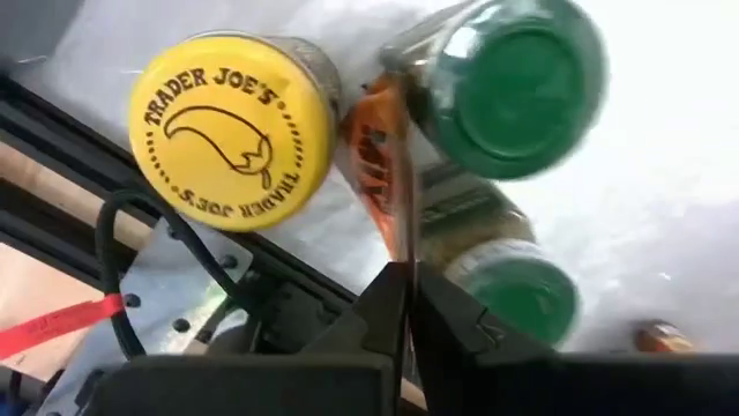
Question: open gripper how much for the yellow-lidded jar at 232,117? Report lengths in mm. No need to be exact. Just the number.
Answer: 48

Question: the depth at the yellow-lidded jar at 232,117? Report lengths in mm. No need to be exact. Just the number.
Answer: 86

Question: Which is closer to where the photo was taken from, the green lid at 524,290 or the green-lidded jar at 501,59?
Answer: green-lidded jar

